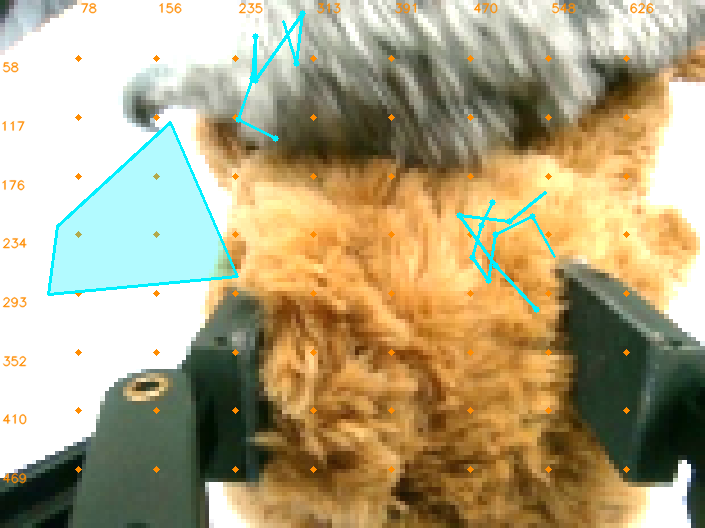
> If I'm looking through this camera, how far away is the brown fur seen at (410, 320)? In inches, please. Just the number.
3.1
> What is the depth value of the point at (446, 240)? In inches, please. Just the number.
3.4
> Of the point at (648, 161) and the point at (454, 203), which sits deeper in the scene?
point at (648, 161)
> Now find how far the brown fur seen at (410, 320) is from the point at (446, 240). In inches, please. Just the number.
0.7
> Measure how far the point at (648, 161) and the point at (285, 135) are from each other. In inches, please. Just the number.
3.6
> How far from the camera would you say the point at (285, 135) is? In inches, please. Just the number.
3.8
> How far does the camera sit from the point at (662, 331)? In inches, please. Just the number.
2.7
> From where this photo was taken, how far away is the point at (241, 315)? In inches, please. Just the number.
3.1
